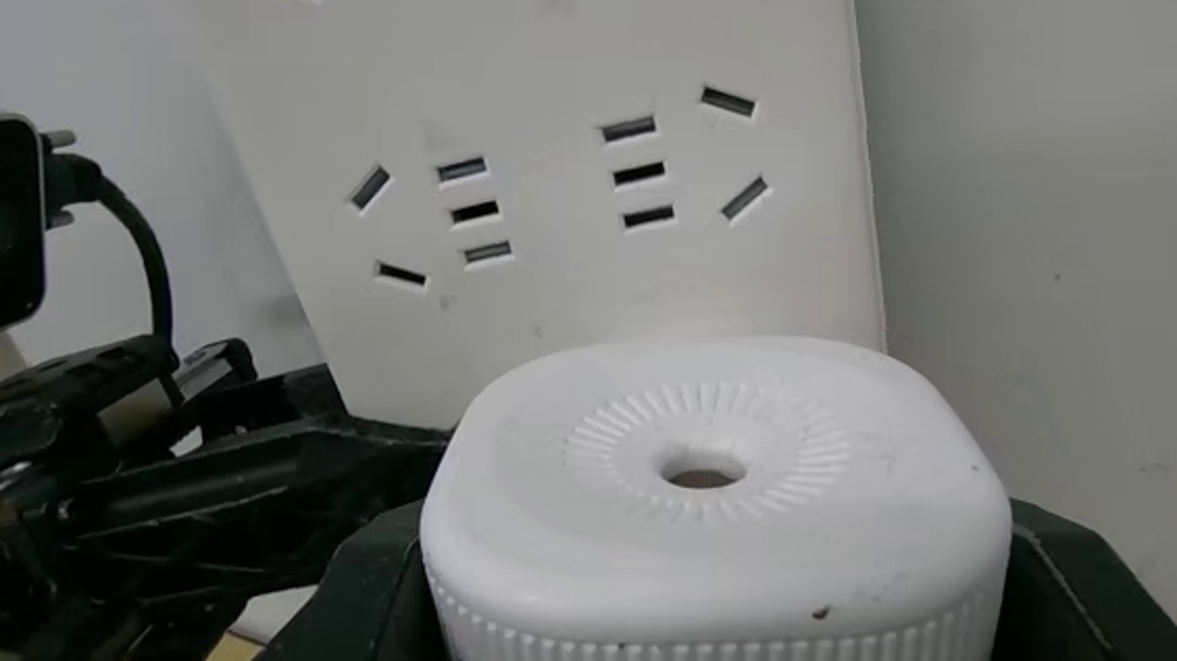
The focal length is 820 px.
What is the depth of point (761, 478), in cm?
7.9
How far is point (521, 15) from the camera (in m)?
0.099
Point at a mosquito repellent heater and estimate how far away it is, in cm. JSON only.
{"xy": [715, 597], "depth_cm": 6.3}
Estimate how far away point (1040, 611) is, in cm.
7.3
